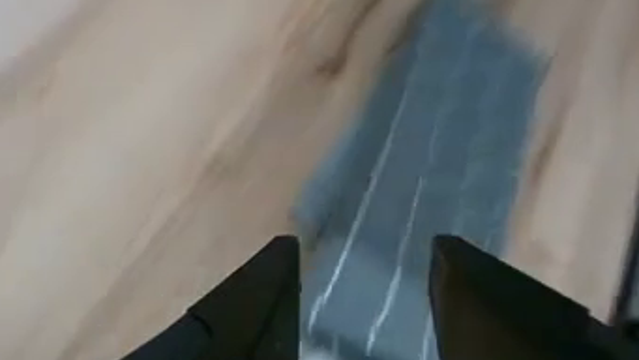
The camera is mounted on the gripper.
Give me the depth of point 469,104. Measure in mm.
444 mm
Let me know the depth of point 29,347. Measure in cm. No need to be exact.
27 cm
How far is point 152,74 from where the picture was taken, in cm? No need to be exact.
35 cm
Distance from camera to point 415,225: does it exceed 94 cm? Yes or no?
no
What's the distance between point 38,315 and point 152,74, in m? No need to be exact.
0.15 m
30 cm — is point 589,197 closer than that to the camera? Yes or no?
no
